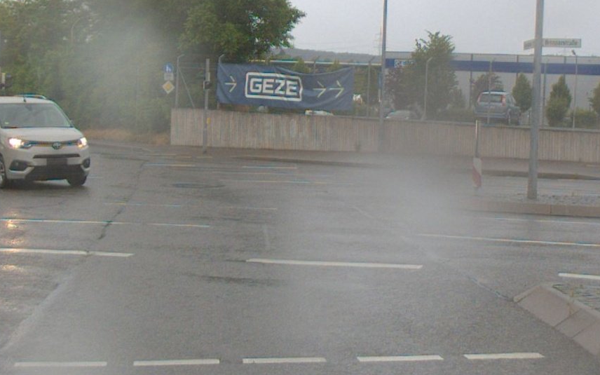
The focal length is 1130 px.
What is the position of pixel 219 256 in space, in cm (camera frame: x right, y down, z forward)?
(-85, 69, 1214)

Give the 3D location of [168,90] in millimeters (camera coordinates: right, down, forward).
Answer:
(-5514, -3883, 47348)

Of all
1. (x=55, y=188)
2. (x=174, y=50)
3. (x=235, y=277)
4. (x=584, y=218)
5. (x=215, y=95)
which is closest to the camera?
(x=235, y=277)

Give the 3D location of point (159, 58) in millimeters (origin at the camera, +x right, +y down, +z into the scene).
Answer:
(-6367, -5565, 50944)

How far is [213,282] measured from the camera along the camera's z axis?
10206 mm

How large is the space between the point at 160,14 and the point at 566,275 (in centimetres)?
4524

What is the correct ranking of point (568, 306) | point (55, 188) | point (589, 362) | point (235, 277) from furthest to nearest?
point (55, 188) → point (235, 277) → point (568, 306) → point (589, 362)

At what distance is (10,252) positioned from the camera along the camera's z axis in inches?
476

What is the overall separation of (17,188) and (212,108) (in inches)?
912

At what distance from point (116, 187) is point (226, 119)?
22.3 meters

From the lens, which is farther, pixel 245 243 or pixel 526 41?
pixel 526 41

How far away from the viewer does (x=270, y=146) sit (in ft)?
142

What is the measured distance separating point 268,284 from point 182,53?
4378 centimetres

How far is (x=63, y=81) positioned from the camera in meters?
78.9

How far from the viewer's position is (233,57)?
49471 mm

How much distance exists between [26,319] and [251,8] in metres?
41.9

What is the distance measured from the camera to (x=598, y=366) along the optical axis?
7.08 m

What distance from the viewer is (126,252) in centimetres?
1226

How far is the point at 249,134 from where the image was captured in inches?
1733

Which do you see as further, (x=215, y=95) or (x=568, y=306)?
(x=215, y=95)

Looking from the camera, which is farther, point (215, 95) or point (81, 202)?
point (215, 95)

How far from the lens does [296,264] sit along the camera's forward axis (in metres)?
11.6

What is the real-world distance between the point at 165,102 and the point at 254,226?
1370 inches
